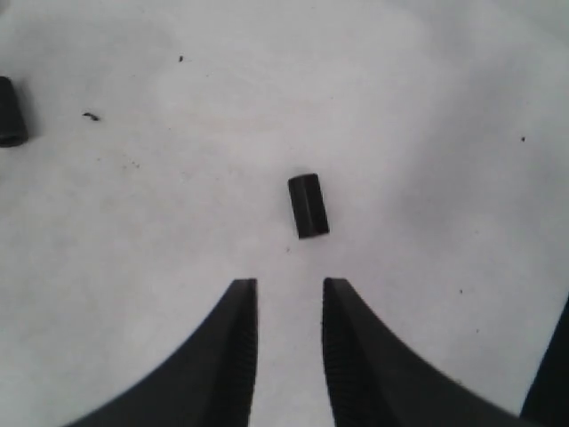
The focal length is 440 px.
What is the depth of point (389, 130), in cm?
25.6
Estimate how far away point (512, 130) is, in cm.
26.6
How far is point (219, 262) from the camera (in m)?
0.236
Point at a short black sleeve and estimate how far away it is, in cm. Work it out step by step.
Position in the image: (308, 205)
Endpoints: (302, 175), (314, 236)
Size in the image = sqrt((314 - 302)^2 + (236 - 175)^2) = 62 px
True size ≈ 3.3 cm
Distance from the camera = focal length * true size / size in the image = 440 * 3.3 / 62 = 23.4 cm
